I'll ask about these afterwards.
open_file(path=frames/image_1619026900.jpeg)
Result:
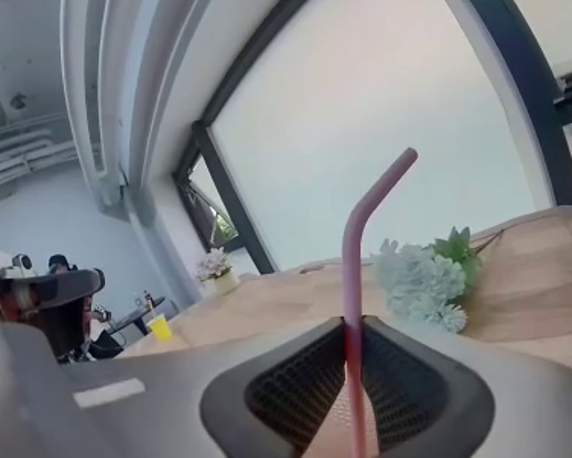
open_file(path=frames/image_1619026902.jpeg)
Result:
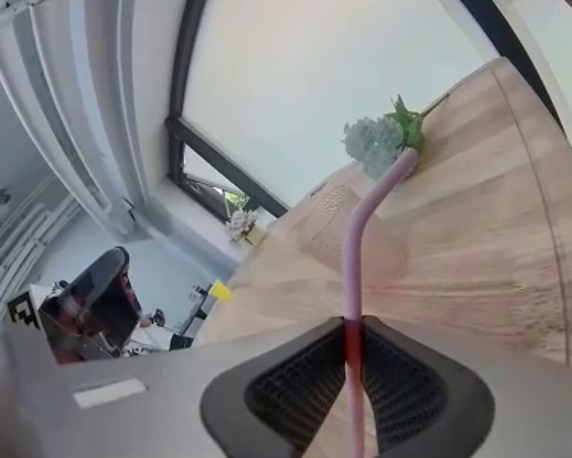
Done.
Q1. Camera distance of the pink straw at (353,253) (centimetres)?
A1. 10.2cm

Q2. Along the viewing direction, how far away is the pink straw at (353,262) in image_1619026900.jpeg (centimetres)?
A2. 10.2cm

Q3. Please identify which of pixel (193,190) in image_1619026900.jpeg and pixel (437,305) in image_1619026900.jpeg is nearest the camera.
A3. Pixel (437,305) in image_1619026900.jpeg

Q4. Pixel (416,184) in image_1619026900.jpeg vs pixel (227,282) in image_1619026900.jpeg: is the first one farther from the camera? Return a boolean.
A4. False

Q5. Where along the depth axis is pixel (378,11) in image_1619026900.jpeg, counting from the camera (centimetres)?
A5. 56.1cm

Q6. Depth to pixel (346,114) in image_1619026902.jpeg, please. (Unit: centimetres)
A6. 93.9cm

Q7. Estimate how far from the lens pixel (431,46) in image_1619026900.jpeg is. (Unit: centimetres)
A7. 49.8cm

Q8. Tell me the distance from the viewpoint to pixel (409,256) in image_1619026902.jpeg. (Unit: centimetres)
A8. 21.3cm

